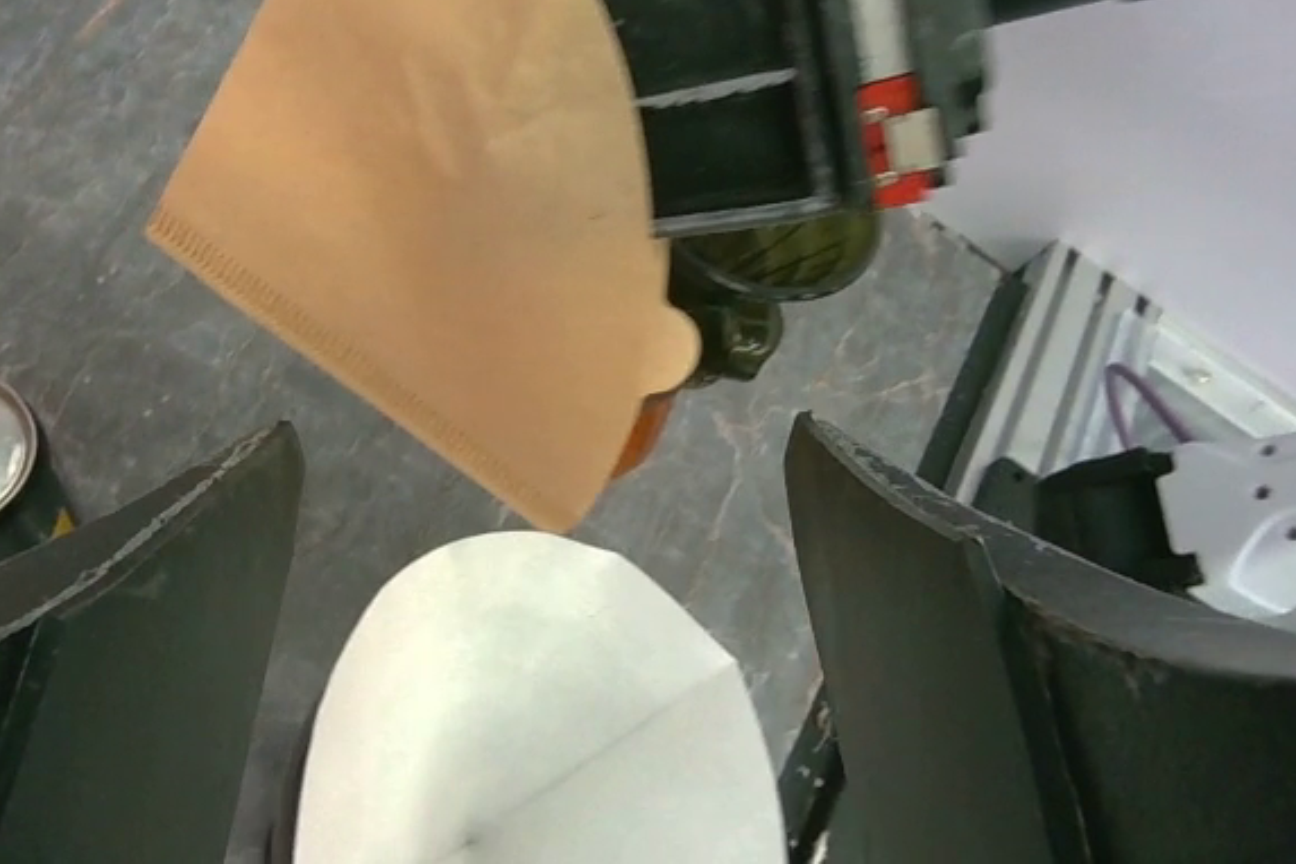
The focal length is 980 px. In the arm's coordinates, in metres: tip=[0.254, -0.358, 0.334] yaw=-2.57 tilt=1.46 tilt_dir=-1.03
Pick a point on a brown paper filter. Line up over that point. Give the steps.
Brown paper filter: at (403, 206)
Where the gripper would land: (444, 622)
Gap right in the image ≈ -0.024 m
Gap up in the image ≈ 0.056 m
Image right, in the arm's axes = (cos(yaw), sin(yaw)) = (cos(-2.57), sin(-2.57)) = (-0.841, -0.541)
Image up, in the arm's axes = (-sin(yaw), cos(yaw)) = (0.541, -0.841)
Move = gap right * image right + gap up * image up = -0.024 * (-0.841, -0.541) + 0.056 * (0.541, -0.841) = (0.050, -0.034) m
Goal = tip + move = (0.254, -0.358) + (0.050, -0.034) = (0.304, -0.392) m
Distance to move = sqrt(0.050^2 + (-0.034)^2) = 0.060 m
Lined up before moving (within 0.02 m)? 0.060 >= 0.02, so no
